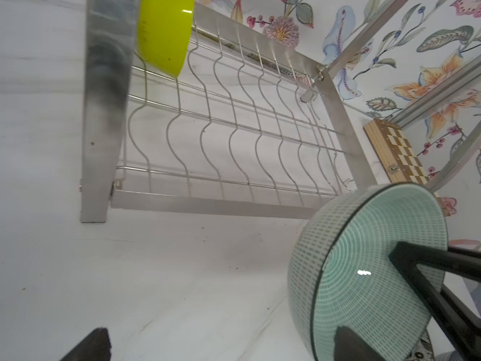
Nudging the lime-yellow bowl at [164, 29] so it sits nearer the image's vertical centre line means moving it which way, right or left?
Right.
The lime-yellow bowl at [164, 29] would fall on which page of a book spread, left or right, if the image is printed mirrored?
Right.
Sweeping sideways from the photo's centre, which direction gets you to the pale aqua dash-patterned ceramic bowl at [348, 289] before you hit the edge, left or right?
Right.
